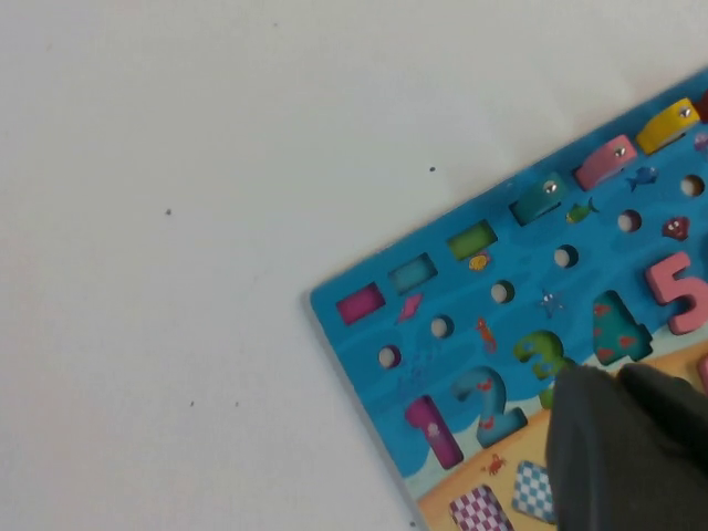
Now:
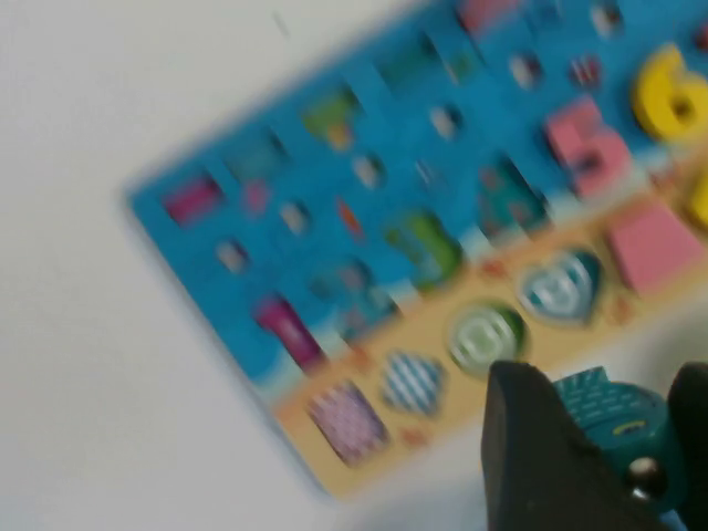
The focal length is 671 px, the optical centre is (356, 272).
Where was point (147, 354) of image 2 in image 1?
[311, 432]
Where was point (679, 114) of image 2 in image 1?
out of view
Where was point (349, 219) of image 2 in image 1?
[489, 337]
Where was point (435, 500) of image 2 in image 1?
out of view
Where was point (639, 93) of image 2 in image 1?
out of view
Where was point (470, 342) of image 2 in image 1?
hidden
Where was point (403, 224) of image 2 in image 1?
[534, 345]
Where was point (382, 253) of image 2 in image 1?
[515, 368]
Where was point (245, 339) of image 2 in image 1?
[394, 427]
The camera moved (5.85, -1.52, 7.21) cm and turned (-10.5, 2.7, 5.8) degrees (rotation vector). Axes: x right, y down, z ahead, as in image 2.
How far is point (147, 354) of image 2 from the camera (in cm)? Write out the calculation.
Same point in image 1: (311, 432)
Lens distortion: small
Without the rotation = (311, 432) rotated by (10.5, -2.7, -5.8) degrees = (291, 312)
Parallax in x = 291 − 147 = 144 px
Pixels from centre = 291 − 356 = -65 px
Depth = (focal length × move right − pixels from centre × move ahead) / parallax = (671 × 5.85 − (-65) × 7.21) / 144 = (3925.35 − (-468.65)) / 144 = 4394 / 144 = 30.5 cm
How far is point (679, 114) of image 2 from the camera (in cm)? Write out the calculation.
Same point in image 1: out of view, so can't triangulate
Depth ≈ 28.7 cm
